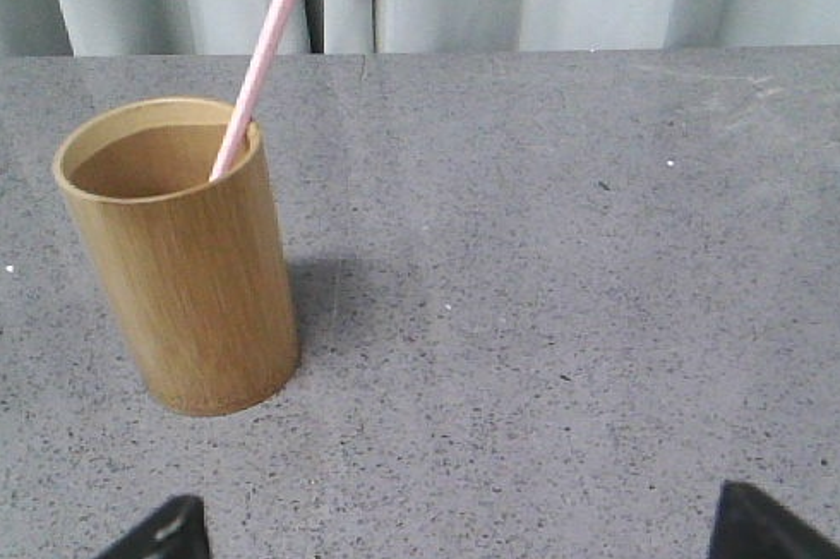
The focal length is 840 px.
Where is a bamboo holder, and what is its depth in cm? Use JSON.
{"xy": [184, 246], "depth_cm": 33.6}
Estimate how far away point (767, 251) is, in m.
0.50
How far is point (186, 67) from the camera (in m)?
0.66
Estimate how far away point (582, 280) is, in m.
0.48
